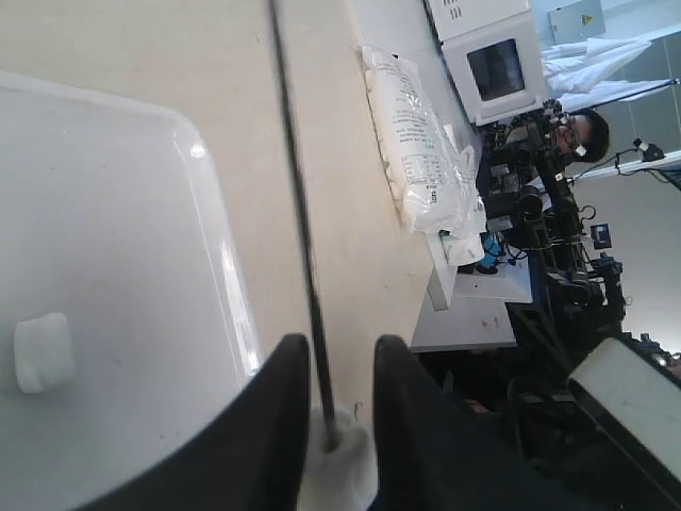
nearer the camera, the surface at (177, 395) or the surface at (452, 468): the surface at (452, 468)
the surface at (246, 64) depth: 43.3 cm
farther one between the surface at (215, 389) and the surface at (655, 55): the surface at (655, 55)
